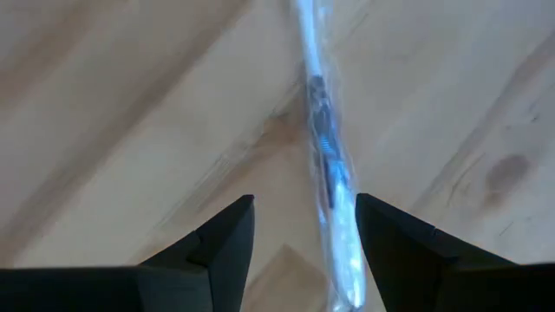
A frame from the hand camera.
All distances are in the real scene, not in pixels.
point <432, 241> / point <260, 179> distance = 84 mm
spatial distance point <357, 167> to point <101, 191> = 123 mm
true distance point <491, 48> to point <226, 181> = 155 mm
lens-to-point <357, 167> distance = 141 mm
